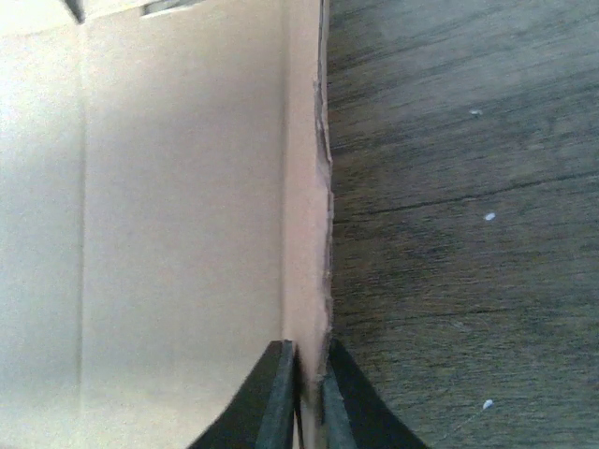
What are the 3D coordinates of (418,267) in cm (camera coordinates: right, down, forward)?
(3.2, 1.1, 10.2)

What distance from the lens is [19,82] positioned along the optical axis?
0.504ft

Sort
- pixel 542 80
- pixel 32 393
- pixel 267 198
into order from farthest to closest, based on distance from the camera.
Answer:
1. pixel 32 393
2. pixel 267 198
3. pixel 542 80

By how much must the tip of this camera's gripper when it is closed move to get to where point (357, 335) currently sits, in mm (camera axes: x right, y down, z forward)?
(16, -3, 13)

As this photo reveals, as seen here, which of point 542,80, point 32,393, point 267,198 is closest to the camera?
point 542,80

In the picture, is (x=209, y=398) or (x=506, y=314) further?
(x=209, y=398)

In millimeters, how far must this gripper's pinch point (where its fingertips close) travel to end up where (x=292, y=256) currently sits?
33

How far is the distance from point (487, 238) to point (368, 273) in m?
0.03

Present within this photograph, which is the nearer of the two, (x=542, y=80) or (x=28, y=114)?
(x=542, y=80)

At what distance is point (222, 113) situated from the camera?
0.13 m

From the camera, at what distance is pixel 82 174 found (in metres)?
0.14

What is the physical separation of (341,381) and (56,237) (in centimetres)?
13.2

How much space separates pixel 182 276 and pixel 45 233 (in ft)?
0.22

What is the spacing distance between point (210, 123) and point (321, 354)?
0.09 meters

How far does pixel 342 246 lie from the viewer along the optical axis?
0.11 meters

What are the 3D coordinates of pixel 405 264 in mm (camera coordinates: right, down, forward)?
(29, 10, 103)

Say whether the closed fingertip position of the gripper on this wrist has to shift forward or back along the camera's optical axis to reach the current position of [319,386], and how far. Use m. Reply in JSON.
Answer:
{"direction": "back", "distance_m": 0.022}

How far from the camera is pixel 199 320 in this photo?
4.94 inches

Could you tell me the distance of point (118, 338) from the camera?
13.5cm

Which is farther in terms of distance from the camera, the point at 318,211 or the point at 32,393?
the point at 32,393

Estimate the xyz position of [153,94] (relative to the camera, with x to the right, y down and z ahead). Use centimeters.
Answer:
(-5.6, -5.0, 13.5)

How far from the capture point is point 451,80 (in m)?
0.10

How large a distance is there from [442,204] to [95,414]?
14.2cm

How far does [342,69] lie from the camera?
4.34 inches

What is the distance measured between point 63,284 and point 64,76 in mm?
84

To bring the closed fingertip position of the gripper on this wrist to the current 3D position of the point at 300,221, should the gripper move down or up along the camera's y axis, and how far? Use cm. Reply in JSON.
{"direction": "up", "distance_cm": 3.7}

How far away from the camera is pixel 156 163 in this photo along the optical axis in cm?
13.4
